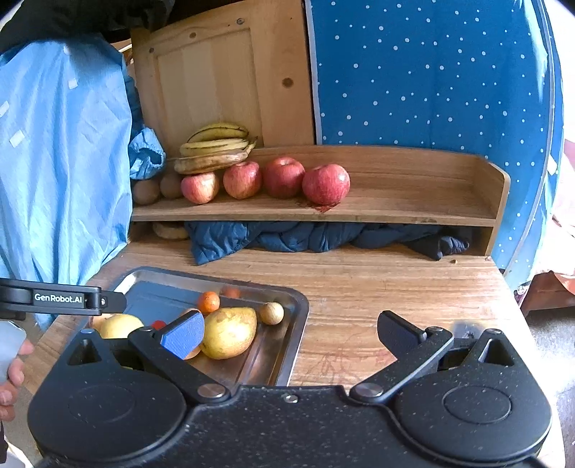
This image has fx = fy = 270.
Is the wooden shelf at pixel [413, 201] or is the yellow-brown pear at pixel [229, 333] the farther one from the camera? The wooden shelf
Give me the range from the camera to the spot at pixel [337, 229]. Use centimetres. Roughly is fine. Approximately 39cm
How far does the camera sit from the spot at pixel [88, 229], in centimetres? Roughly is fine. Approximately 40cm
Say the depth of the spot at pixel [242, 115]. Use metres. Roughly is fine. Approximately 0.43m
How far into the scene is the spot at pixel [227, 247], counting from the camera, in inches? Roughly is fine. Approximately 16in
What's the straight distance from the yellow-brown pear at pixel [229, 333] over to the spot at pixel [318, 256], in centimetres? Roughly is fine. Approximately 20cm
